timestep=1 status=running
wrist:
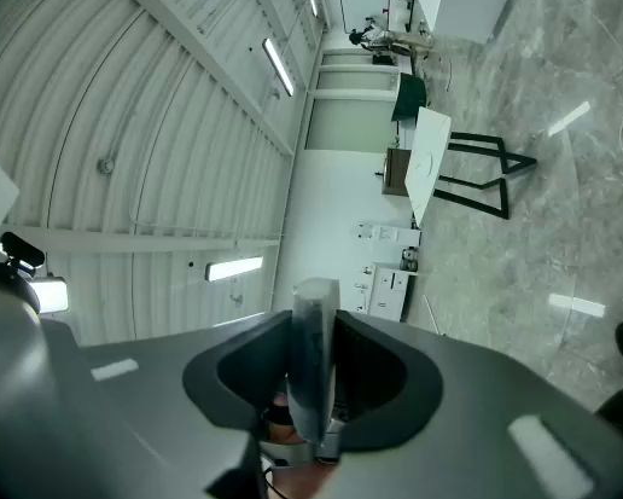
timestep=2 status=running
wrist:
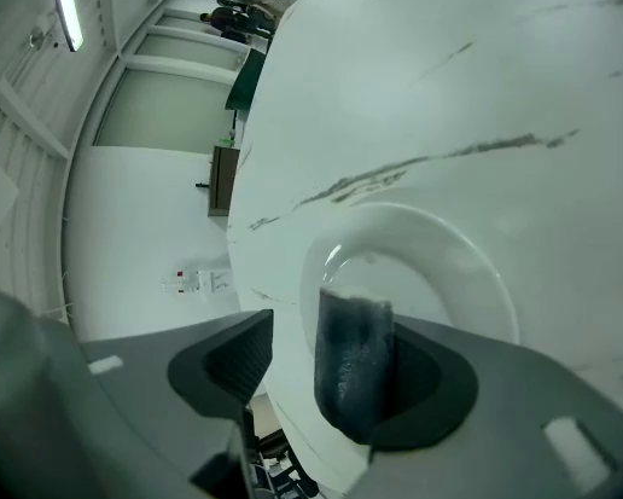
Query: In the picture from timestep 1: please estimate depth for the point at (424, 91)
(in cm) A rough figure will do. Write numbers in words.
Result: Two hundred sixty-one centimetres.
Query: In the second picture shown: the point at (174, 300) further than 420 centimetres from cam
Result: Nope.
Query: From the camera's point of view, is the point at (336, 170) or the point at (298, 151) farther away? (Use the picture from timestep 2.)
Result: The point at (298, 151).
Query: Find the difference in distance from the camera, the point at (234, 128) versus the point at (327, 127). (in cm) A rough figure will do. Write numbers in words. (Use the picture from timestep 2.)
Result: Two hundred forty-seven centimetres.
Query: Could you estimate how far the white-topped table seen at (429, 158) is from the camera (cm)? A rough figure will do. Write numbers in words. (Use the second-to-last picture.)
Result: Ninety-eight centimetres.
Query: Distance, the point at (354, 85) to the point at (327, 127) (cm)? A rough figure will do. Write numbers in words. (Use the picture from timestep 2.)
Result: Four centimetres.
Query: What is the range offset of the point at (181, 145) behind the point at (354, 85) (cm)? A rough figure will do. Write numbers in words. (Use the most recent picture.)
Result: Two hundred ten centimetres.
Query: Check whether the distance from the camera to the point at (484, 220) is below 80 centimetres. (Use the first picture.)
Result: Nope.
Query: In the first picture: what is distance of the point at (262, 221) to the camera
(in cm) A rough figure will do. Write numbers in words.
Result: Three hundred fifty-nine centimetres.
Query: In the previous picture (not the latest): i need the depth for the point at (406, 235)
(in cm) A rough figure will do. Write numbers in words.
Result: Three hundred twenty centimetres.
